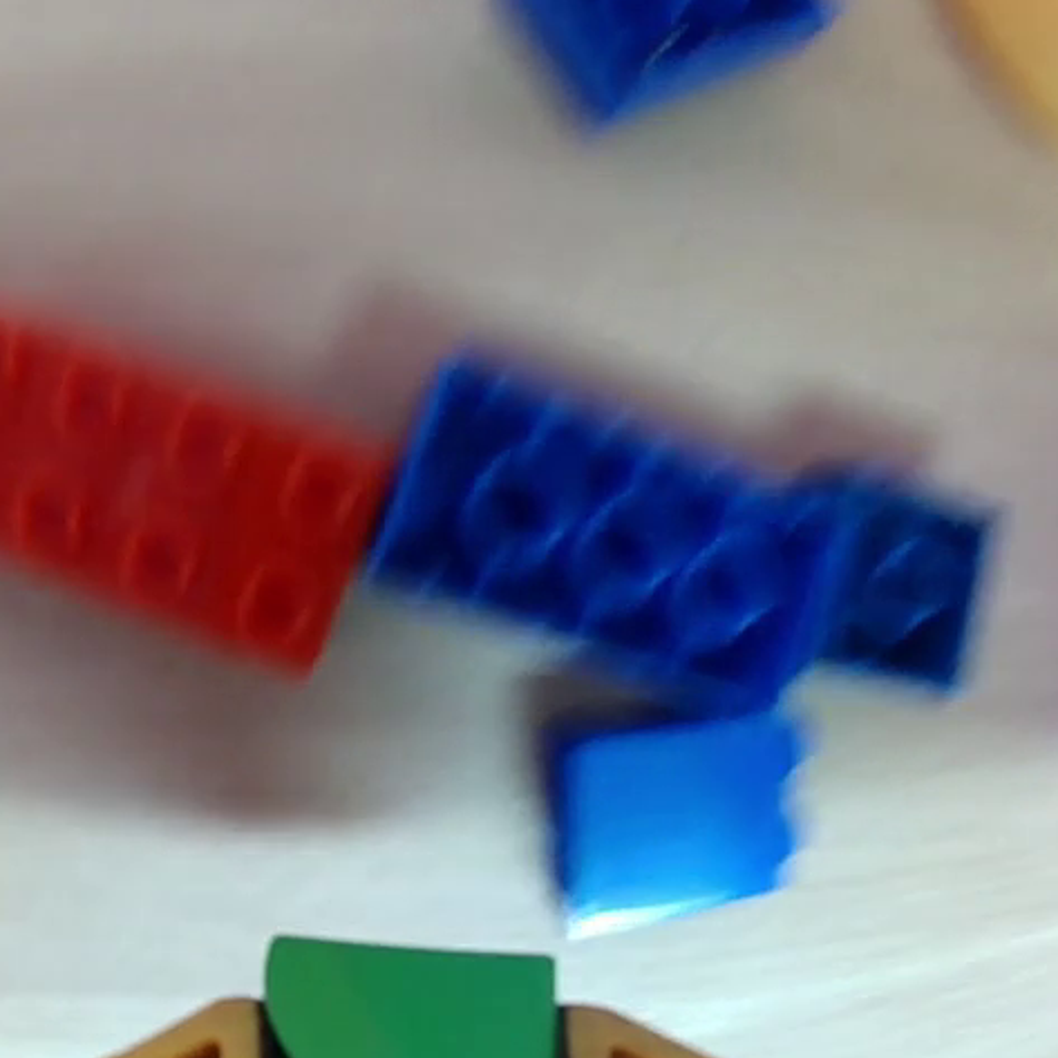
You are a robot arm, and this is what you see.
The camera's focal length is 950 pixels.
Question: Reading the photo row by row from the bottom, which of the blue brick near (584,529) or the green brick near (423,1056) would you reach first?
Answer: the green brick

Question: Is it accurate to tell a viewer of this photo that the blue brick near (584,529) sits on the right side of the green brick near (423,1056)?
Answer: yes

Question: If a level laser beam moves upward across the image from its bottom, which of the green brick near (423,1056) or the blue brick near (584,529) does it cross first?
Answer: the green brick

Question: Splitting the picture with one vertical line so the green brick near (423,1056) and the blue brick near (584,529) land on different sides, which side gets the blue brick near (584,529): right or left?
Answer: right

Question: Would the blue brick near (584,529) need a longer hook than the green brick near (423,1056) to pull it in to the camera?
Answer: yes

